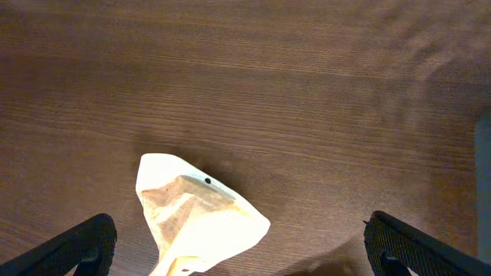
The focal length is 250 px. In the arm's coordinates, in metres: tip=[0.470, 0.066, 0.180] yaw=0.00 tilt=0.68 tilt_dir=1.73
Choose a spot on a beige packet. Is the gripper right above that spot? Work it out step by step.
Beige packet: at (207, 225)
Spot straight below the gripper: (266, 204)
Offset right in the image ≈ -0.054 m
Offset up in the image ≈ -0.018 m
Image right, in the arm's axes = (cos(yaw), sin(yaw)) = (cos(0.00), sin(0.00)) = (1.000, 0.000)
Image up, in the arm's axes = (-sin(yaw), cos(yaw)) = (0.000, 1.000)
Move = offset right · image right + offset up · image up = -0.054 · (1.000, 0.000) + (-0.018) · (0.000, 1.000) = (-0.054, -0.018) m
Target = tip + move = (0.470, 0.066) + (-0.054, -0.018) = (0.416, 0.048) m
Length of the move = √((-0.054)² + (-0.018)²) = 0.057 m
Lined up (within 0.02 m)? 0.057 ≥ 0.02, so no
